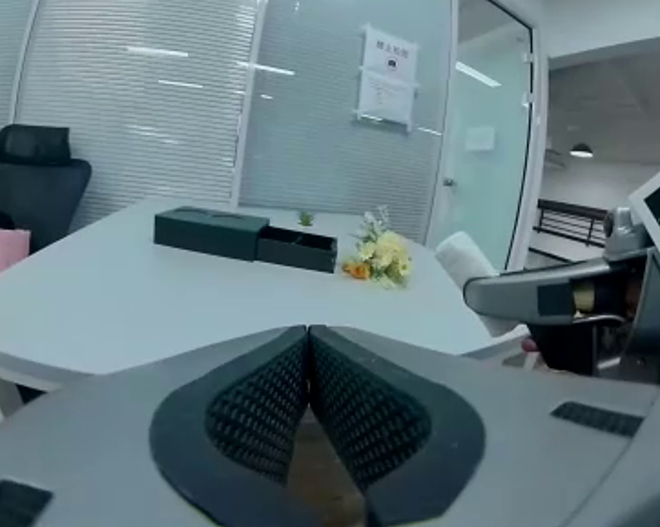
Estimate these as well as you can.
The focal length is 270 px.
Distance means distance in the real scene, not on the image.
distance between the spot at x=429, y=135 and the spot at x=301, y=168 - 0.79 m
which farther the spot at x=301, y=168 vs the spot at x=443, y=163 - the spot at x=443, y=163
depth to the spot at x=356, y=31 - 1.08 m
